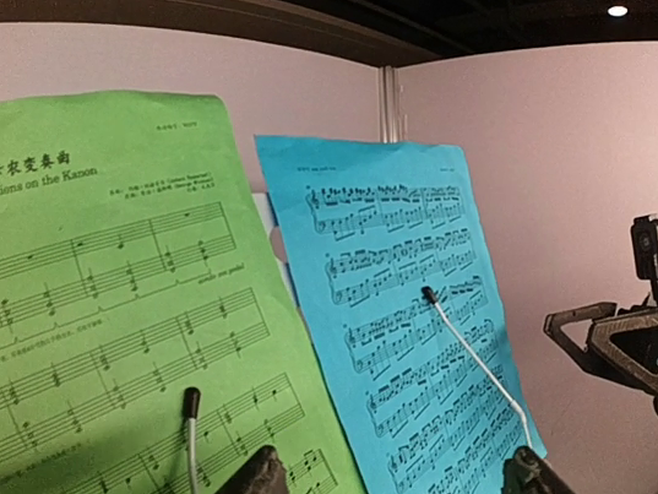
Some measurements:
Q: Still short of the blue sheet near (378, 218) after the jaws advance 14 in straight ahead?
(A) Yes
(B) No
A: (B) No
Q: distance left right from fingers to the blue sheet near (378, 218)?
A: Left: 0.4 in.
